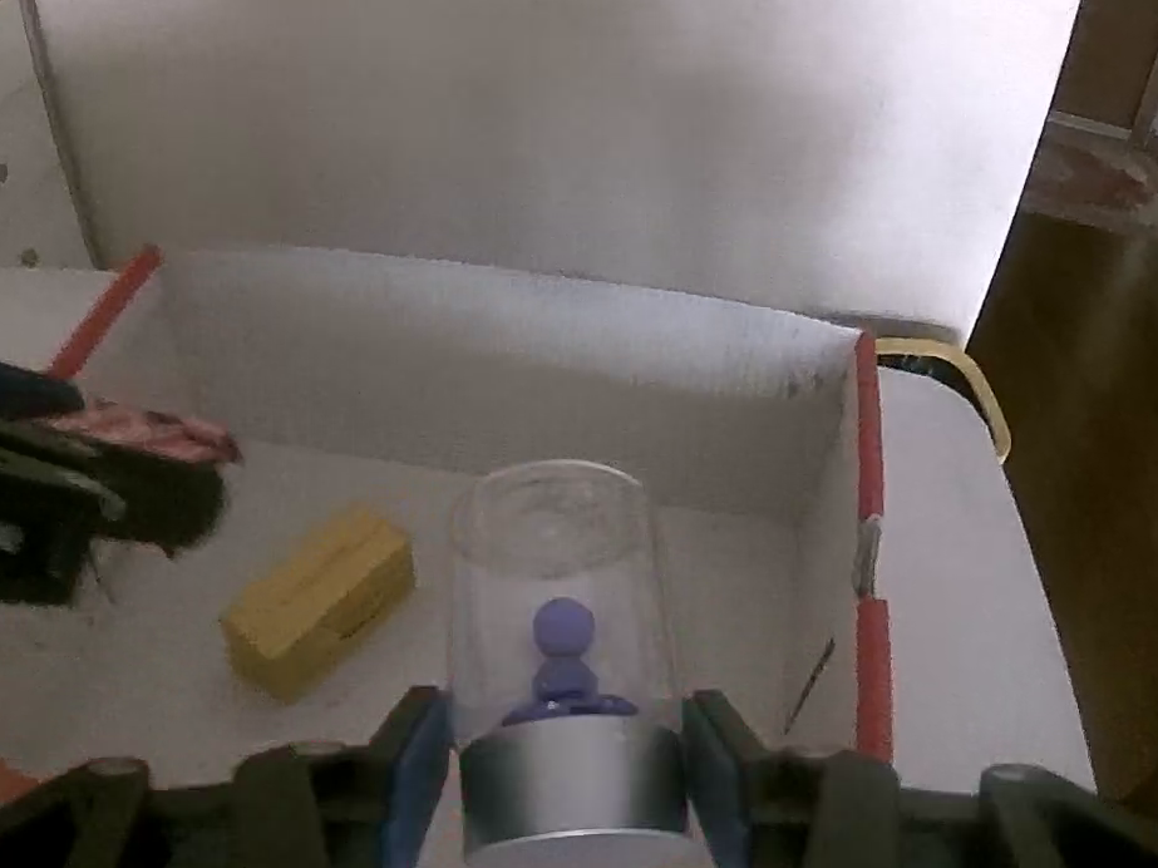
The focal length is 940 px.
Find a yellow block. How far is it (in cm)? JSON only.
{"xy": [321, 596], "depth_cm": 31.8}
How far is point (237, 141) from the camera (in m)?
1.11
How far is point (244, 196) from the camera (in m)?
1.18
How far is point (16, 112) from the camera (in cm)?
97.2
